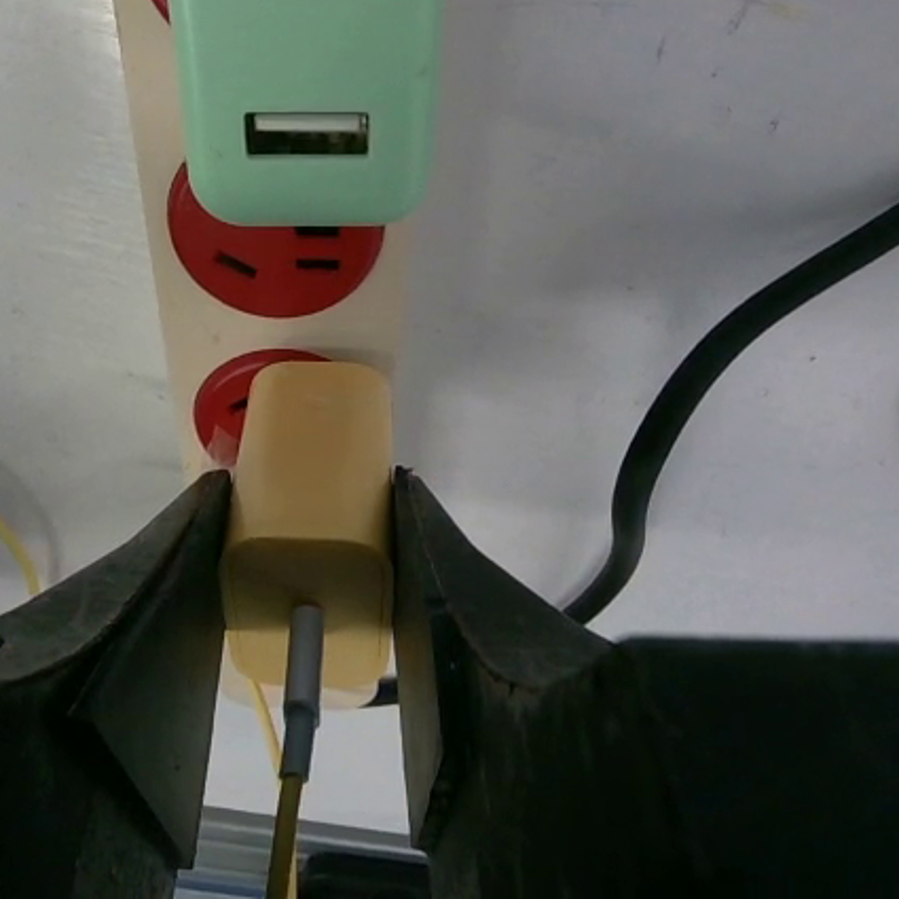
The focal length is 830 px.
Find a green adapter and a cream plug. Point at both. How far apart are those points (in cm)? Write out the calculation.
Green adapter: at (303, 32), depth ~ 7.7 cm
Cream plug: at (314, 455), depth ~ 13.5 cm
Difference across the image ~ 4.4 cm
Depth difference = 13.5 - 7.7 = 5.8 cm
Total distance = sqrt(difference across the image**2 + depth difference**2) = sqrt(4.4**2 + 5.8**2) = 7.3 cm
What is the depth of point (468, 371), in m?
0.198
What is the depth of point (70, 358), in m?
0.198
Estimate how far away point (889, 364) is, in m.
0.193
